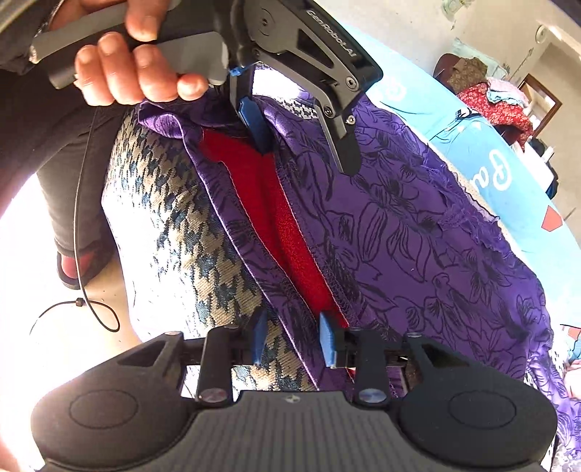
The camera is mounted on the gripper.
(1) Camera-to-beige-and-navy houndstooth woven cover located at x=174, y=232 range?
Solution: 17.5 centimetres
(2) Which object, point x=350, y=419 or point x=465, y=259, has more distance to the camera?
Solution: point x=465, y=259
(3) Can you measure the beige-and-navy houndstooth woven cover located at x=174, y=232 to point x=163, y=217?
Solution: 1.9 centimetres
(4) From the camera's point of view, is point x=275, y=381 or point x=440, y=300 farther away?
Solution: point x=440, y=300
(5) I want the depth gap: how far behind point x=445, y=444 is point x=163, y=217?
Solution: 14.6 centimetres
